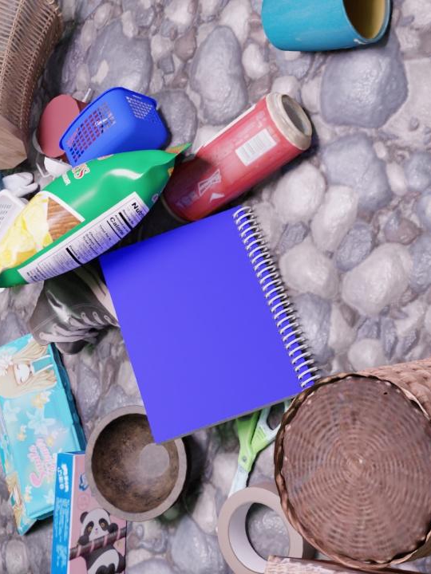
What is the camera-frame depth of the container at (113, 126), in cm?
87.0
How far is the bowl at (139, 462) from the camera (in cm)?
80.4
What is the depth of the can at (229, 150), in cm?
76.7
